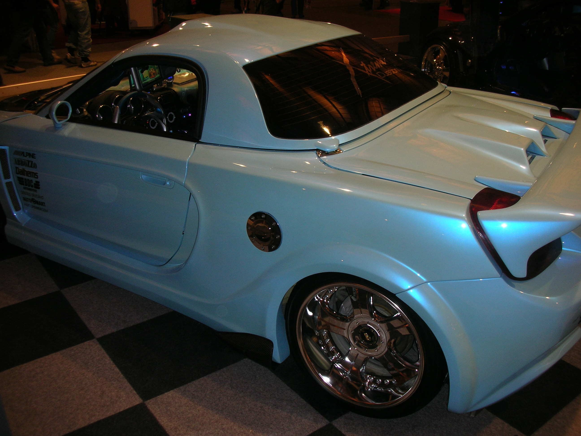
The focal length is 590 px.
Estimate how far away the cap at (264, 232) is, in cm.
214.9
